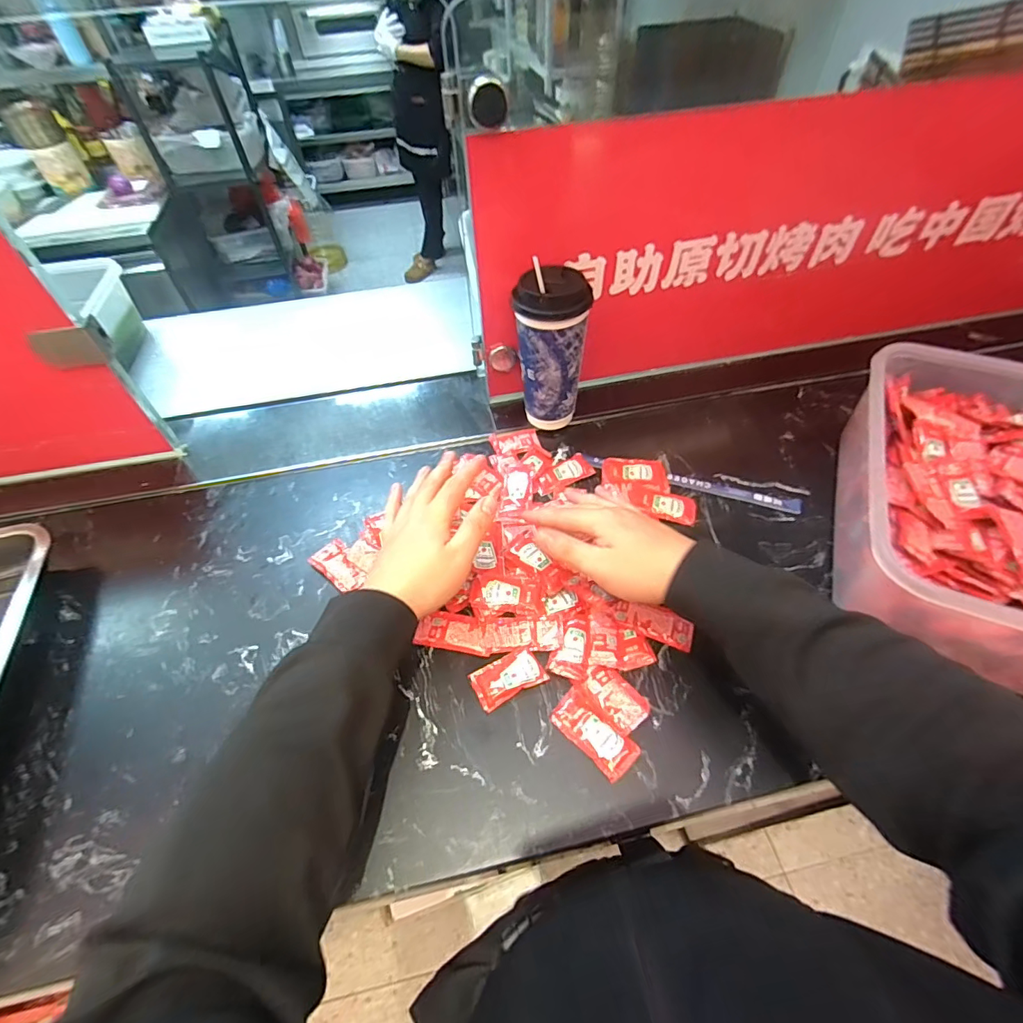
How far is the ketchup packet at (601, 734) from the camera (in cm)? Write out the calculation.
Endpoints: (560, 700), (629, 769)
Physical size ≈ 8.4 cm
Size in the image = √((629 - 560)² + (769 - 700)²) = 98 px
Focal length ≈ 490 px
Distance = focal length × physical size / size in the image = 490 × 8.4 / 98 = 42.0 cm
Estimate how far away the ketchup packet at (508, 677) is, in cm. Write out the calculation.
Endpoints: (476, 696), (538, 661)
Physical size ≈ 6.5 cm
Size in the image = √((538 - 476)² + (696 - 661)²) = 71 px
Distance = focal length × physical size / size in the image = 490 × 6.5 / 71 = 44.9 cm
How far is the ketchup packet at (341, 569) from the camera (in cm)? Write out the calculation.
Endpoints: (321, 548), (361, 586)
Physical size ≈ 6.0 cm
Size in the image = √((361 - 321)² + (586 - 548)²) = 55 px
Distance = focal length × physical size / size in the image = 490 × 6.0 / 55 = 53.5 cm
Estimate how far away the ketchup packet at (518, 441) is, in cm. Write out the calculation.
Endpoints: (490, 446), (539, 439)
Physical size ≈ 6.3 cm
Size in the image = √((539 - 490)² + (446 - 439)²) = 49 px
Distance = focal length × physical size / size in the image = 490 × 6.3 / 49 = 63.0 cm
